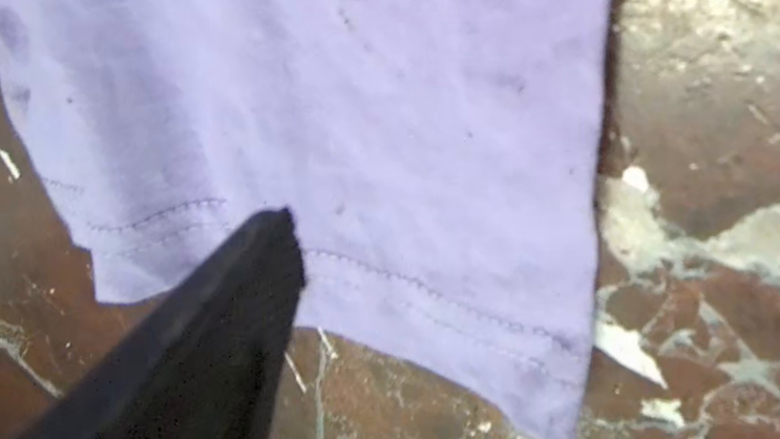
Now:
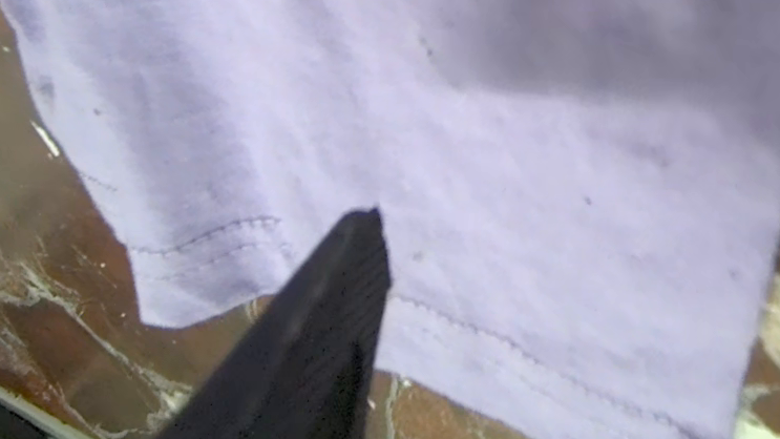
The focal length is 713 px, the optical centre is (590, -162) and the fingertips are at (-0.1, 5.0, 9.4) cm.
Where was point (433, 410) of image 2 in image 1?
[356, 379]
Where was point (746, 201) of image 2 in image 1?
[575, 108]
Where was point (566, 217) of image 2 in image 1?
[455, 152]
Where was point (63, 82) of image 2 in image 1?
[40, 83]
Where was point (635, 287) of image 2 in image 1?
[510, 205]
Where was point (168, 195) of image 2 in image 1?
[128, 175]
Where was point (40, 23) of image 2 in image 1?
[22, 33]
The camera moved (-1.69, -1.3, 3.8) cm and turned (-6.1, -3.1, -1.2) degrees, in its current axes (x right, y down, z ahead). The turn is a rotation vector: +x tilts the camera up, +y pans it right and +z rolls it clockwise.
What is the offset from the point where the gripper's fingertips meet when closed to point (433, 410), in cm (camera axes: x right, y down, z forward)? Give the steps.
Same point in image 1: (356, 379)
Lens distortion: small
With the camera's turn undone = (356, 379) rotated by (6.1, 3.1, 1.2) degrees = (403, 257)
Shift in y = 257 - 410 = -153 px
Pixels from centre = 257 - (-162) = 419 px
Depth = (focal length * move down - pixels from centre * move ahead) / shift = (713 * (-1.3) - 419 * 3.8) / (-153) = (-926.9 - 1592.2) / (-153) = -2519.1 / (-153) = 16.5 cm
Right of the camera ~ -3.6 cm
Down from the camera ~ 12.4 cm
Offset = (right, down, depth) - fingertips = (-3.6, 12.4, 16.5) - (-0.1, 5.0, 9.4) = (-3.5, 7.4, 7.1) cm
Between the fingers? no
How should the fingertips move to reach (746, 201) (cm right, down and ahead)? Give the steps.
Same point in image 1: (575, 108)
Lens distortion: small
With the camera's turn undone = (575, 108) rotated by (6.1, 3.1, 1.2) degrees = (609, 24)
Shift in y = 24 - 201 = -177 px
Pixels from centre = 24 - (-162) = 186 px
Depth = (focal length * move down - pixels from centre * move ahead) / shift = (713 * (-1.3) - 186 * 3.8) / (-177) = (-926.9 - 706.8) / (-177) = -1633.7 / (-177) = 9.2 cm
Right of the camera ~ 2.0 cm
Down from the camera ~ 4.4 cm
Offset = (right, down, depth) - fingertips = (2.0, 4.4, 9.2) - (-0.1, 5.0, 9.4) = (2.1, -0.6, -0.2) cm
Between the fingers? maybe
